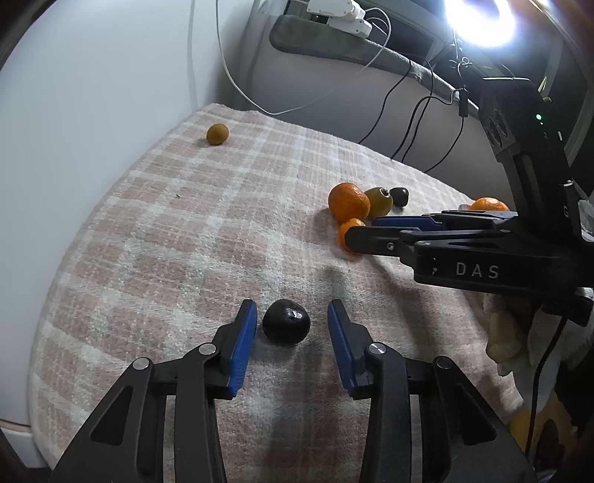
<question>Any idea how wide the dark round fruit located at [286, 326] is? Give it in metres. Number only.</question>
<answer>0.025</answer>
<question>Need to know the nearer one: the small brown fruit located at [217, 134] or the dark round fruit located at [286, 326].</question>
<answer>dark round fruit</answer>
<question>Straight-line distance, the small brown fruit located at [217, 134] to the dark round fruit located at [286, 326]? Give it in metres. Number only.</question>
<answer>0.218</answer>
